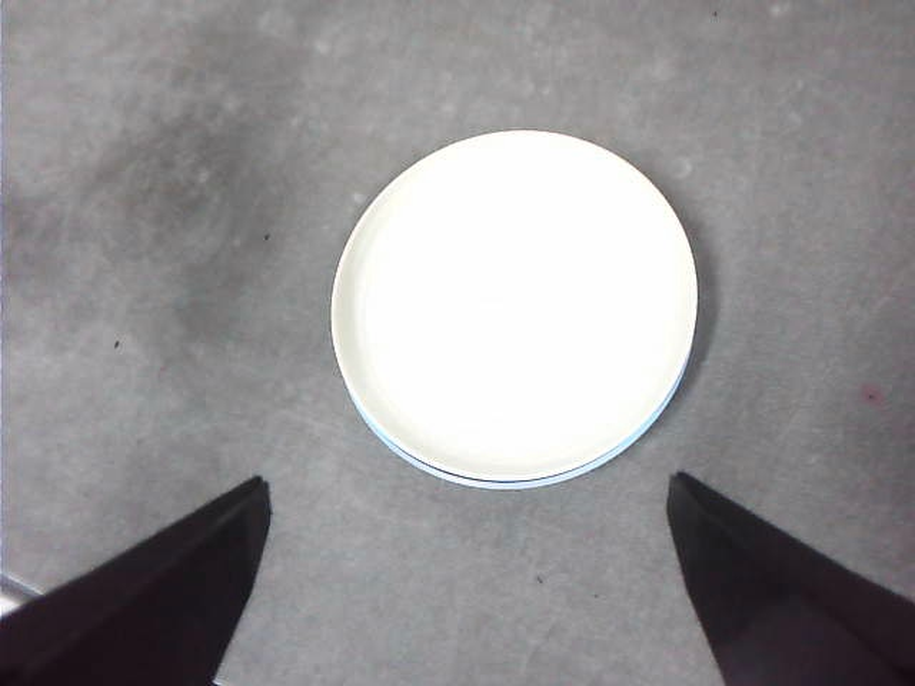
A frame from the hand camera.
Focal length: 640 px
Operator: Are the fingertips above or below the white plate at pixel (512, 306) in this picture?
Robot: Below
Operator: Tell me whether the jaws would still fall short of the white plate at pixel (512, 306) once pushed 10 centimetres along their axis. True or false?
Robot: True
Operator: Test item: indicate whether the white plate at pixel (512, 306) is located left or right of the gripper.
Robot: Right
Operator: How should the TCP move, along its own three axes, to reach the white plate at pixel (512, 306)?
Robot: Right by 2.6 centimetres / down by 4.8 centimetres / forward by 26.4 centimetres
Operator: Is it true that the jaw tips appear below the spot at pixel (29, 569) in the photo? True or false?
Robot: False
